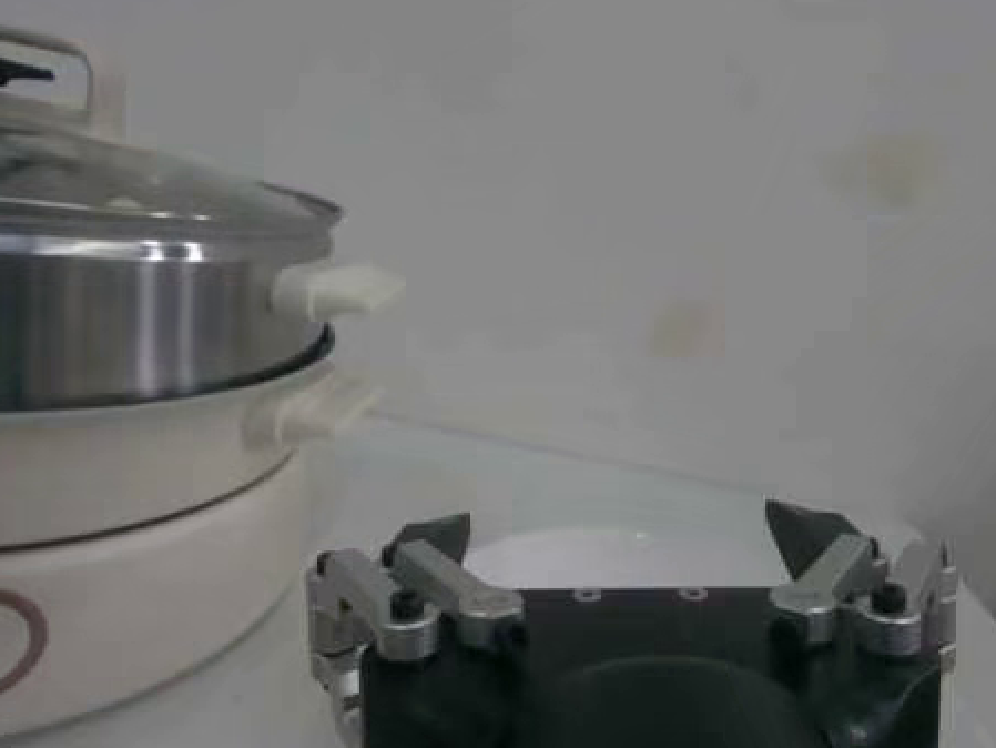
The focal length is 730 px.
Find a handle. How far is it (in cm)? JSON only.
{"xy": [324, 289], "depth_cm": 32.9}
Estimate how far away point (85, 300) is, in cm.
26.5
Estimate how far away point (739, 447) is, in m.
0.706
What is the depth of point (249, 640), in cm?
38.6
